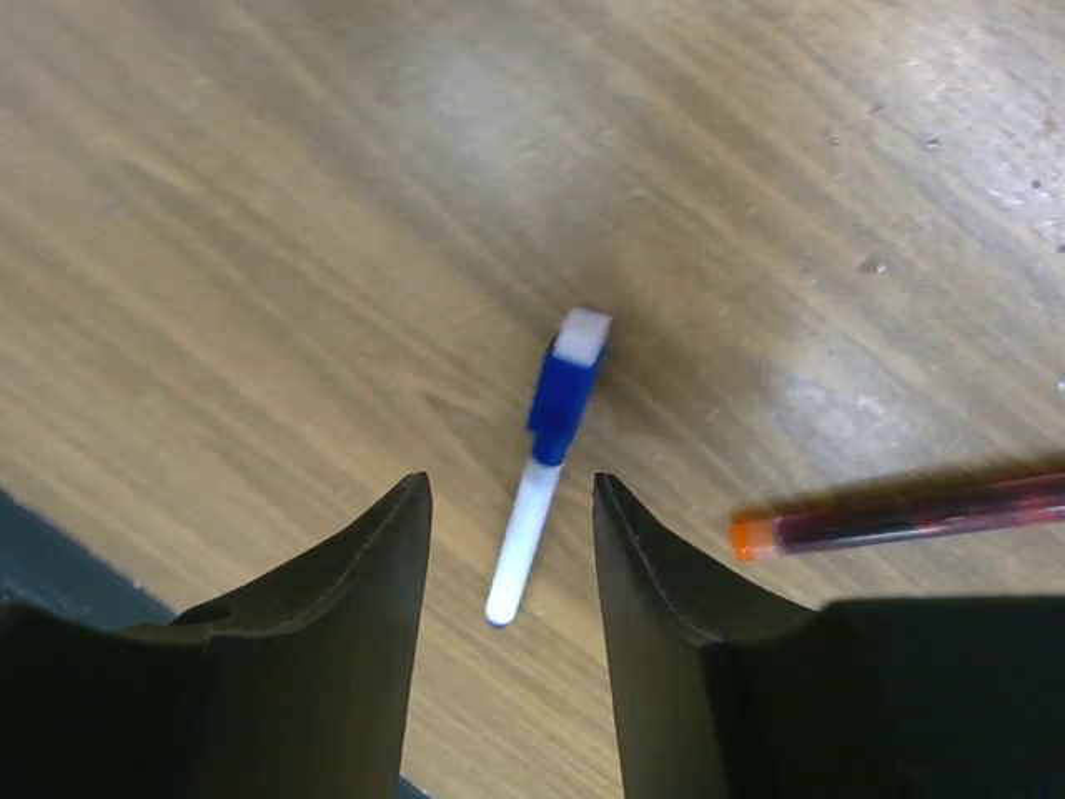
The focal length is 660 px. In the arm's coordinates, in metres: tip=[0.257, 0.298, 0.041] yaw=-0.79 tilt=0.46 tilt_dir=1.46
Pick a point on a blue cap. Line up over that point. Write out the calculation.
Blue cap: at (546, 436)
Spot straight below the gripper: (529, 455)
Gap right in the picture ~ 0.004 m
Gap up in the picture ~ 0.007 m
Picture right, in the arm's axes = (cos(yaw), sin(yaw)) = (cos(-0.79), sin(-0.79)) = (0.704, -0.710)
Picture up, in the arm's axes = (-sin(yaw), cos(yaw)) = (0.710, 0.704)
Move = gap right * picture right + gap up * picture up = 0.004 * (0.704, -0.710) + 0.007 * (0.710, 0.704) = (0.008, 0.002) m
Goal = tip + move = (0.257, 0.298) + (0.008, 0.002) = (0.265, 0.300) m
Length of the move = sqrt(0.008**2 + 0.002**2) = 0.008 m
Lined up already (within 0.02 m)? 0.008 < 0.02, so yes
